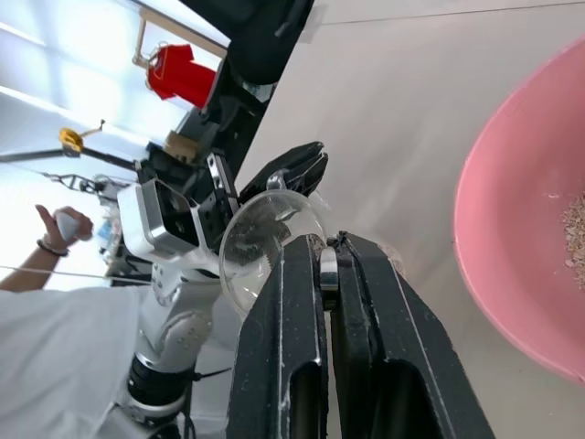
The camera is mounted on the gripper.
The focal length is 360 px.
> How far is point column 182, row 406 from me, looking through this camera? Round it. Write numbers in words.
Thirty-seven centimetres.
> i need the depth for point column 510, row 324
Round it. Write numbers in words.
Fourteen centimetres.
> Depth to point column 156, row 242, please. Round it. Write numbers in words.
Twenty-two centimetres.
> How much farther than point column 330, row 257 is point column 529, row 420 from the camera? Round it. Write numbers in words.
Nine centimetres.
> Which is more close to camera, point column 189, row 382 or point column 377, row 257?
Point column 377, row 257.
